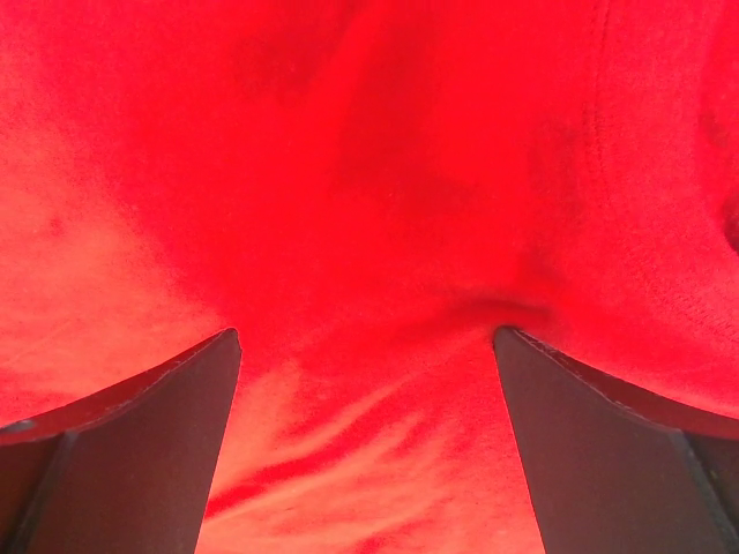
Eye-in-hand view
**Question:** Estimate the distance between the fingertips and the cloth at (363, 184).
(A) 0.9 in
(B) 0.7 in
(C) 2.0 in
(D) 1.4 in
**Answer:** C

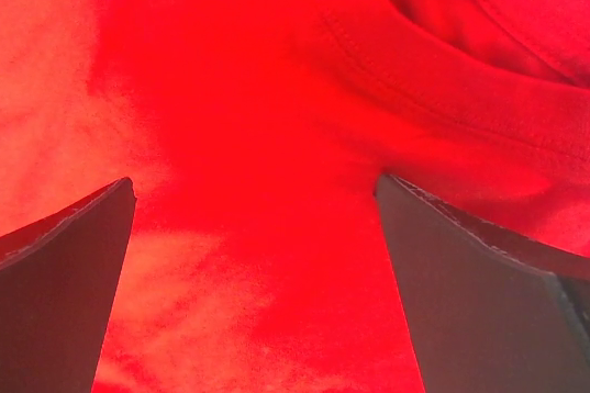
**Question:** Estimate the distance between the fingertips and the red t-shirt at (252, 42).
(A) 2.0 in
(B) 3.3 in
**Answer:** A

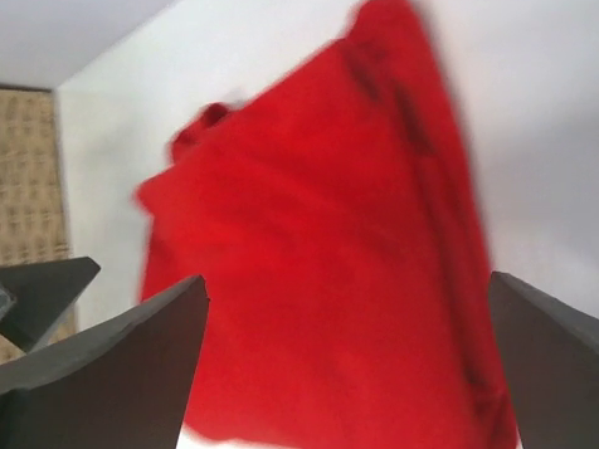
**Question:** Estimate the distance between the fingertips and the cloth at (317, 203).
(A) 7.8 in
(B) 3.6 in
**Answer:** B

